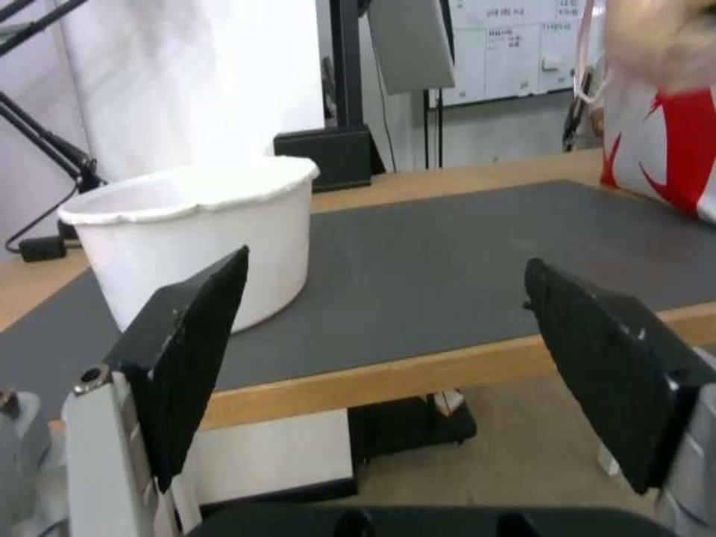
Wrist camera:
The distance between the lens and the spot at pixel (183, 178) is 448 mm.
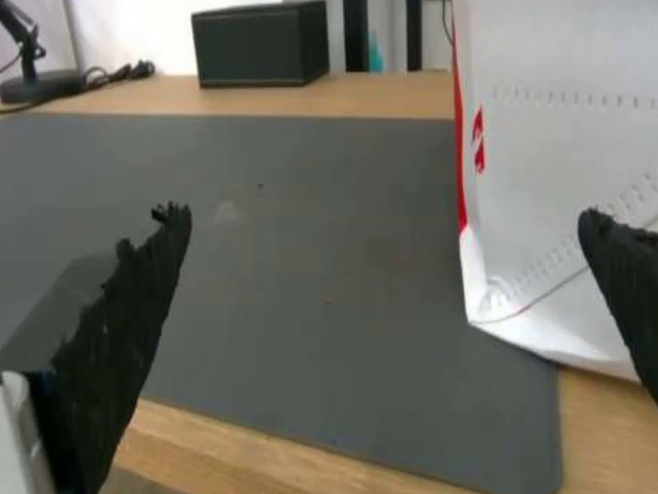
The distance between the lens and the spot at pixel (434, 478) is 176 mm.
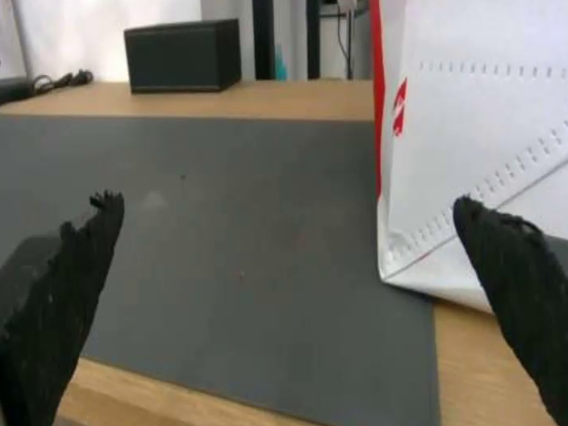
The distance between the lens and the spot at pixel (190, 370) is 206 mm.
